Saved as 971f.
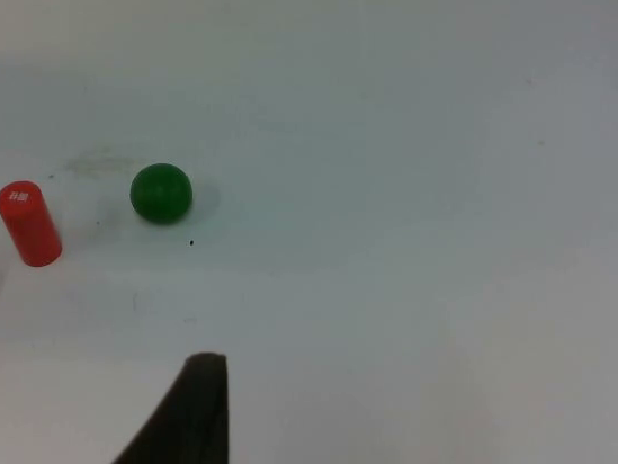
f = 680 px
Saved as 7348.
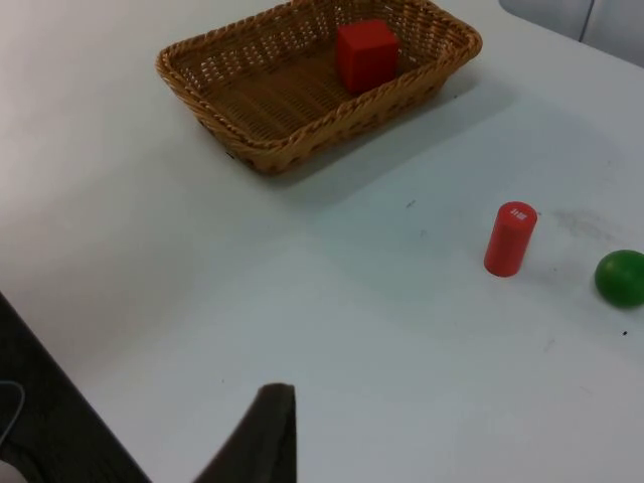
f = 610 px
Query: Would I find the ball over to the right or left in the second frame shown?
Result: Right
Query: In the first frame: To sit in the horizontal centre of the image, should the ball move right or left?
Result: Right
